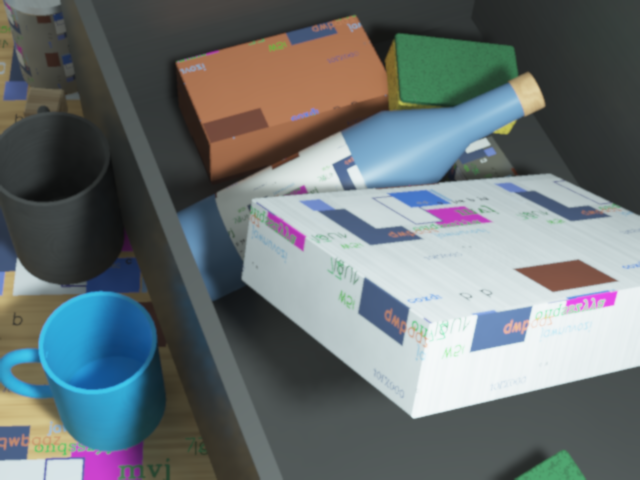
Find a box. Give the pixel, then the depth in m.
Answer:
(279, 95), 0.968 m

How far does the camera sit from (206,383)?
0.723m

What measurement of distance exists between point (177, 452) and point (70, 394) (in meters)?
0.112

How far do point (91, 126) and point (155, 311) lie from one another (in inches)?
6.18

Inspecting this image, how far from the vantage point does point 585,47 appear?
3.044 feet

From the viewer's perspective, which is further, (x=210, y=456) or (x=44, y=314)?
(x=44, y=314)

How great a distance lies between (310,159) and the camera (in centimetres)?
87.0

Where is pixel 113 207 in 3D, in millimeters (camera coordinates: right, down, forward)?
(-164, -26, 901)

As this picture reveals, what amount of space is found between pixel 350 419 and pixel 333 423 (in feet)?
0.045

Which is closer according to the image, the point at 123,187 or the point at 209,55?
the point at 123,187

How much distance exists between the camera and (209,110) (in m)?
0.955

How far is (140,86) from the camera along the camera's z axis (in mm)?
1017

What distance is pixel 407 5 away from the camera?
3.502 ft

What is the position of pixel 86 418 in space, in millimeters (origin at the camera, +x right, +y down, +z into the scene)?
(-166, 127, 806)

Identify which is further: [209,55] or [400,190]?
[209,55]

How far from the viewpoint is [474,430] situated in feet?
2.855

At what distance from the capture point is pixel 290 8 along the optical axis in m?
1.010

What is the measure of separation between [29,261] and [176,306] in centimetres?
21.1
